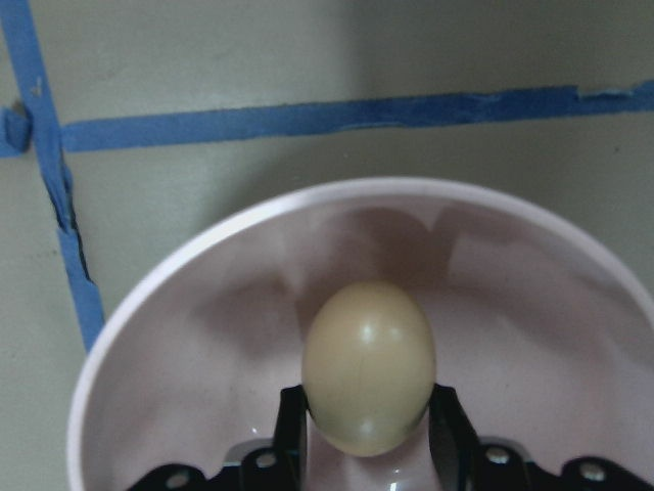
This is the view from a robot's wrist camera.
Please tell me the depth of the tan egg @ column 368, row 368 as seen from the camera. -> About 134 millimeters.
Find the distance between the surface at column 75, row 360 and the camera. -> About 180 millimeters.
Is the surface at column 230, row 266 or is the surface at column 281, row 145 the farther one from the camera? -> The surface at column 281, row 145.
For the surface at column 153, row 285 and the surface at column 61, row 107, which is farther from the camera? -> The surface at column 61, row 107.
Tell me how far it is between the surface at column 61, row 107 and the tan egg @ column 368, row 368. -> About 126 millimeters.
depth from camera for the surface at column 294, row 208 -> About 94 millimeters.
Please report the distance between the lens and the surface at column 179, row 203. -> About 163 millimeters.
